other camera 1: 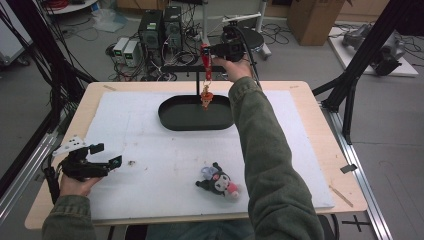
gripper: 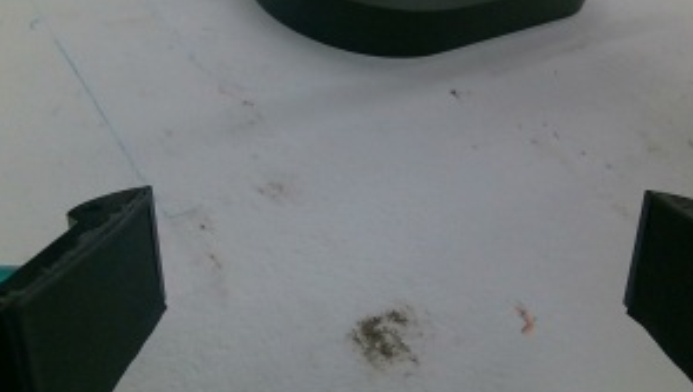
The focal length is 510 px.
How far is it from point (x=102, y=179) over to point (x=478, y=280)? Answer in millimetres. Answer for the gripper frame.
152
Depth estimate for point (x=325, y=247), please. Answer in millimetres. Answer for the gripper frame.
197
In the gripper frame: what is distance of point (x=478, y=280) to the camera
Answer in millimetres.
201
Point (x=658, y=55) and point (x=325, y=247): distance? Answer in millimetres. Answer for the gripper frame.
363
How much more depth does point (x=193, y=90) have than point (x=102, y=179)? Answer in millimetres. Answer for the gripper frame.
51
